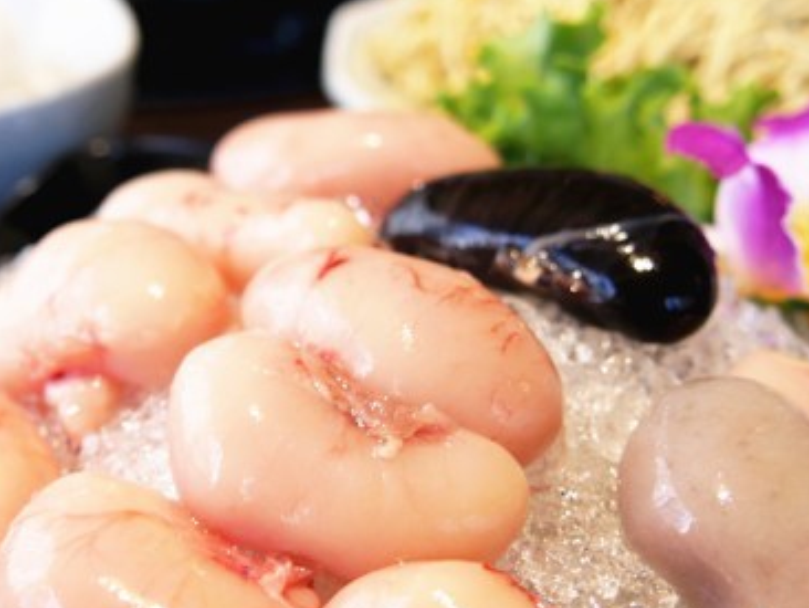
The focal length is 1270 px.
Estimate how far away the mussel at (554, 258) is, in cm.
20.9
